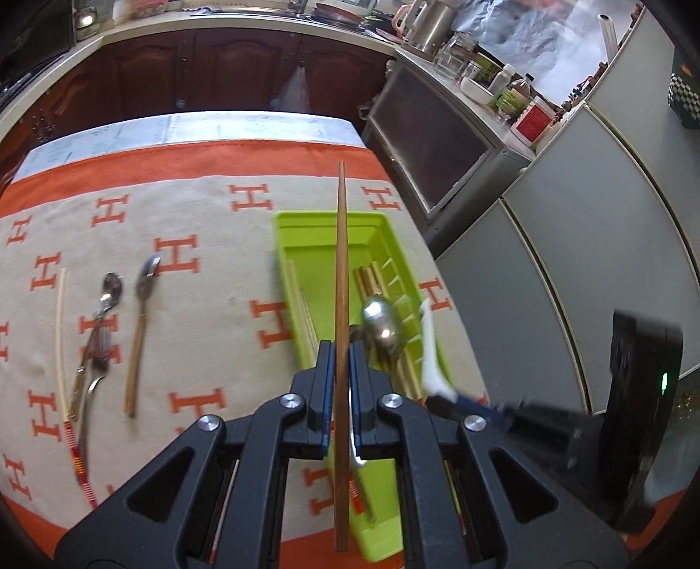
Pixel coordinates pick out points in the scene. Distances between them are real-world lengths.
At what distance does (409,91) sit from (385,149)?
23.9 centimetres

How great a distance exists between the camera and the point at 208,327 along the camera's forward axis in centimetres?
20.3

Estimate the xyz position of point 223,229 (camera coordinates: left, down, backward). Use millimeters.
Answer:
(120, -47, -252)

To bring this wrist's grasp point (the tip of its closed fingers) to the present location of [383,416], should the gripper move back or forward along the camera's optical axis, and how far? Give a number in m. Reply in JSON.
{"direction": "back", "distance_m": 0.054}

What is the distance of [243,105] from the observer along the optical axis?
814mm

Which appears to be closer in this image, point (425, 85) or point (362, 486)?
point (362, 486)

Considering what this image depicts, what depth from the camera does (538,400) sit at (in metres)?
0.437

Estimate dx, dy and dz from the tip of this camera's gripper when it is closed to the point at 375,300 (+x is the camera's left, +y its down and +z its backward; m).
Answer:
(-0.032, -0.011, -0.123)

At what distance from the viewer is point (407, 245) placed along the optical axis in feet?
1.077

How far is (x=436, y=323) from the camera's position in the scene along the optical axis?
0.930 ft

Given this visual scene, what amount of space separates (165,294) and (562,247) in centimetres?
65.2

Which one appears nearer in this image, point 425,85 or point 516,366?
point 516,366

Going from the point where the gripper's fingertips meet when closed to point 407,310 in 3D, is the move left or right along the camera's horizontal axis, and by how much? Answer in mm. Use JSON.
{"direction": "right", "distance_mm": 62}

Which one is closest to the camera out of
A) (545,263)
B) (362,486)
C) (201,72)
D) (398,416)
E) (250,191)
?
(398,416)

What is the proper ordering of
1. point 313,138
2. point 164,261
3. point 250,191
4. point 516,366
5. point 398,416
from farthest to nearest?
point 516,366
point 313,138
point 250,191
point 164,261
point 398,416

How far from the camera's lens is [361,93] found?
0.921 meters

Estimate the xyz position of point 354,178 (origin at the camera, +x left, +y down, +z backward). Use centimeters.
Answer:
(-1.8, -13.7, -36.1)

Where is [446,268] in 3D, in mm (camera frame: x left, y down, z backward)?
(-304, -22, -742)

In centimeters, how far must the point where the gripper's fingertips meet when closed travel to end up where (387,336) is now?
10.9

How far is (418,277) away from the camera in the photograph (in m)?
0.307

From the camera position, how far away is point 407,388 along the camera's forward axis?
227 mm

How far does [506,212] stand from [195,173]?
62.5 centimetres

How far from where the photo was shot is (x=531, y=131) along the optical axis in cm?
55.2

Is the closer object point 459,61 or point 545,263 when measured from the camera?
point 545,263

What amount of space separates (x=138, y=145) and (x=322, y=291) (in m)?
0.342

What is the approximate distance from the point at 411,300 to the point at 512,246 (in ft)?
1.474

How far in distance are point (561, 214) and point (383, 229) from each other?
44.2 centimetres
